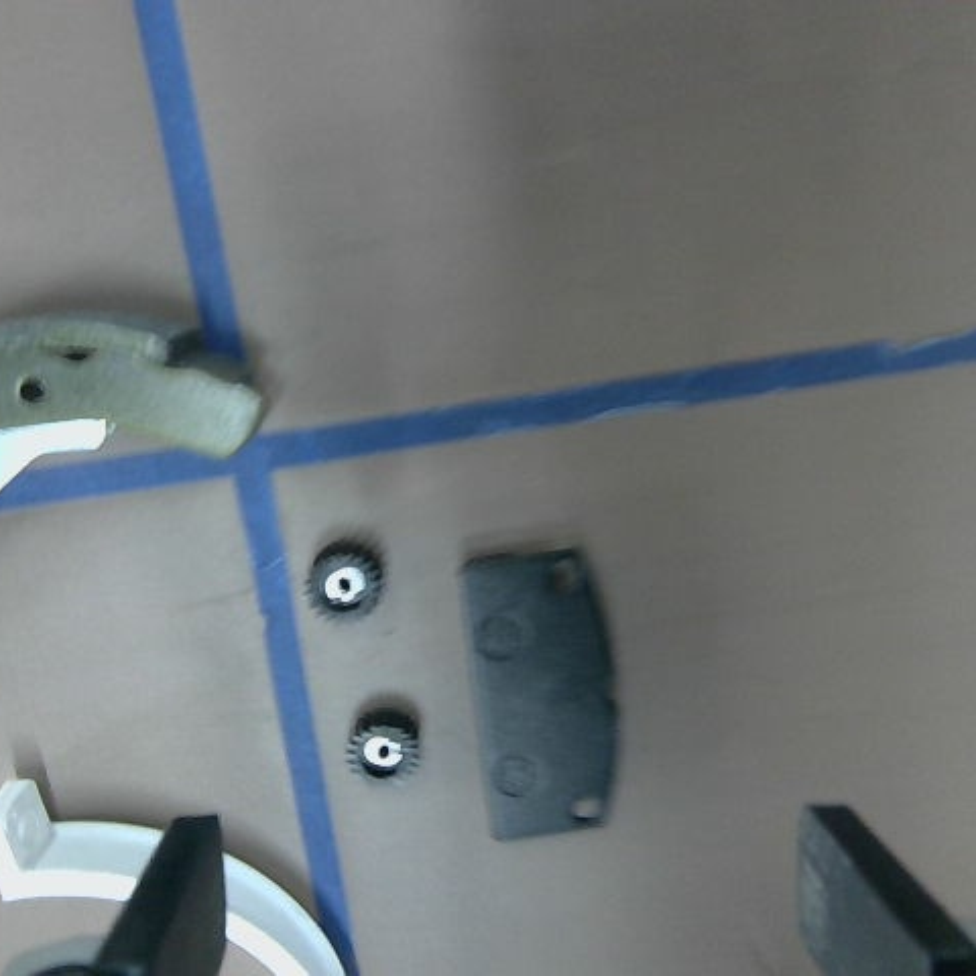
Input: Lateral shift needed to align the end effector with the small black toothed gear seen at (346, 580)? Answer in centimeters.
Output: 4 cm left
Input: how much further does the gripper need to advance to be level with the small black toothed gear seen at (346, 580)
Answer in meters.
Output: ~0.14 m
